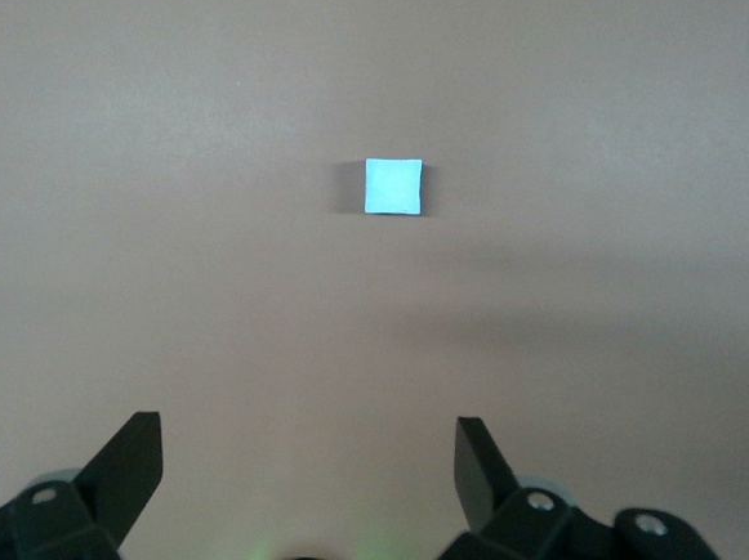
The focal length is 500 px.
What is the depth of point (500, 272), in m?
0.62
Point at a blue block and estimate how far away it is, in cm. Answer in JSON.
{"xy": [392, 179], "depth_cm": 55.6}
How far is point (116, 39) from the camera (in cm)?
59.6
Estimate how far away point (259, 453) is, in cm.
66.7
